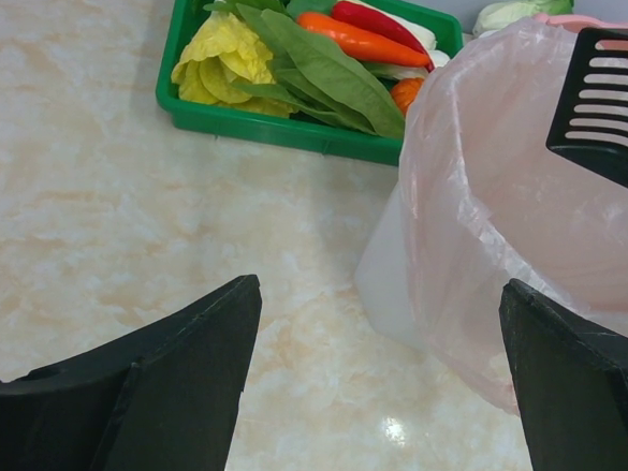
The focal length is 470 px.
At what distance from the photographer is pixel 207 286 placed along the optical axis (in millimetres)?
489

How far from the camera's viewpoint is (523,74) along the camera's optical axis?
33.2 centimetres

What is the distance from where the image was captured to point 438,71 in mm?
296

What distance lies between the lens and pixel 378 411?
478 millimetres

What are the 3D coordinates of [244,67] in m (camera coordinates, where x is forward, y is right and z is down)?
(0.490, -0.071, -0.174)

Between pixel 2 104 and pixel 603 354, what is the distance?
589mm

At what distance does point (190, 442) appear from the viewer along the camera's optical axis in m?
0.102

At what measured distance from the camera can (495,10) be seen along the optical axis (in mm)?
674

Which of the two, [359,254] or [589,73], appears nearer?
[589,73]

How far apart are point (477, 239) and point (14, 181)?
0.450 metres

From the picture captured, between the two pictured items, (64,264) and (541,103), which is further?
(64,264)

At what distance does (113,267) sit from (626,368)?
47.2cm

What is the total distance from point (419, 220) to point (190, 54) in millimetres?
315

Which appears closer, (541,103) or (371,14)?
(541,103)

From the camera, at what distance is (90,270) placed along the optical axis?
47.0cm

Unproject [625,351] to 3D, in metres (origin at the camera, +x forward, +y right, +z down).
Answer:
(0.082, 0.060, 0.022)

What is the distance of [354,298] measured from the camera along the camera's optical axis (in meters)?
0.518

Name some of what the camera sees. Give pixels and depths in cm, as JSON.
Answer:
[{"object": "bag-lined bin", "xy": [557, 241], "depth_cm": 37.6}]
